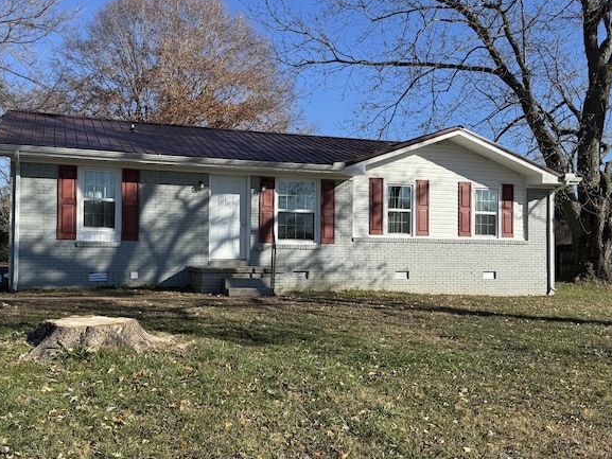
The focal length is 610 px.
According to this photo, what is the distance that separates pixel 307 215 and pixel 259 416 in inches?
368

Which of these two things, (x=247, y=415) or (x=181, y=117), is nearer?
(x=247, y=415)

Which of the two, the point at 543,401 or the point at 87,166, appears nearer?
the point at 543,401

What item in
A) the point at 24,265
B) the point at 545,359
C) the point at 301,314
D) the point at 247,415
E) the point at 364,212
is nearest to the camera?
the point at 247,415

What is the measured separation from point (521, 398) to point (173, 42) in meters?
27.3

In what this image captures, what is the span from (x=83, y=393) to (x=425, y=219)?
10949 mm

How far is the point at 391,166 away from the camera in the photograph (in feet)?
47.1

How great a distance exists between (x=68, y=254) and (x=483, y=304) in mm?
8355

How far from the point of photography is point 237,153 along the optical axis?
1344cm

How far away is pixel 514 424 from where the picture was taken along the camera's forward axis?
4771 millimetres

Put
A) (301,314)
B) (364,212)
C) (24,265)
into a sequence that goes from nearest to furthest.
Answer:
(301,314) → (24,265) → (364,212)

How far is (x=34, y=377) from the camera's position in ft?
16.5

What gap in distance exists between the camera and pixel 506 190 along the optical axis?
15.3 m

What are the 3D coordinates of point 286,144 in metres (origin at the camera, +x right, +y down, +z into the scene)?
(-0.48, -2.11, 15.28)

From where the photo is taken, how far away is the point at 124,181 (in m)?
12.4

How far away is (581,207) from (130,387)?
16.2m

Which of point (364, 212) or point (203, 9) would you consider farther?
point (203, 9)

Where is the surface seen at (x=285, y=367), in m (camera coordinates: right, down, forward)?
(-0.20, 1.35, 5.99)

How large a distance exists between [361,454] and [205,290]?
844cm

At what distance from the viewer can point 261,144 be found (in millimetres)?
14803

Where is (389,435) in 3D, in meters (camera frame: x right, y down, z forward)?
(0.60, 1.47, 4.40)

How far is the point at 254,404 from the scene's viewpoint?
4850 mm

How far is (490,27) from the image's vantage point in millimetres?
12806
